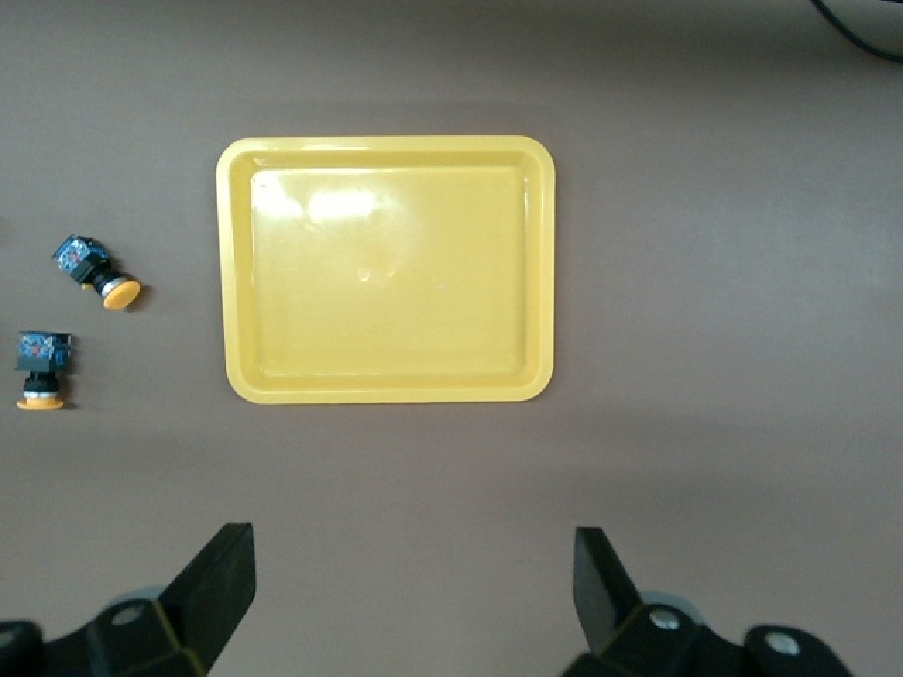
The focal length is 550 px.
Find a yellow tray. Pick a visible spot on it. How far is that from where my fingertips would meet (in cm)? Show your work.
Where the fingertips would meet: at (419, 539), depth ≈ 16.4 cm
Yellow tray: at (387, 261), depth ≈ 57.3 cm
Ahead = object depth − fingertip depth = 57.3 − 16.4 = 40.9 cm
Right of the fingertips ≈ -6.0 cm
Down from the fingertips ≈ -14.3 cm
Straight-line distance = √(ahead² + right² + down²) = √(40.9² + (-6.0)² + (-14.3)²) = 43.7 cm
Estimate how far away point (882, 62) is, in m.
0.557
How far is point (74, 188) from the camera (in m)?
0.558
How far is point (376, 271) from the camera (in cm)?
57.4
